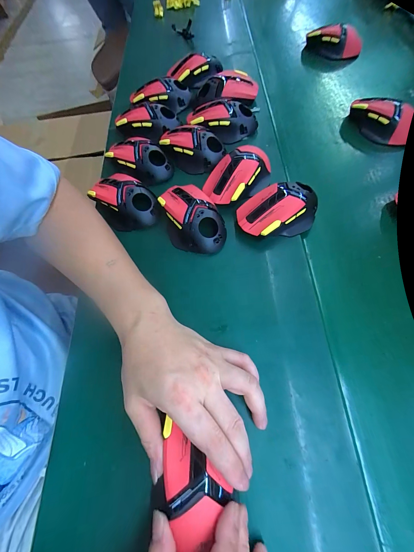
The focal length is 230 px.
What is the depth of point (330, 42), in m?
0.484
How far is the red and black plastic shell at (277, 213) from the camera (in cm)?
31.0
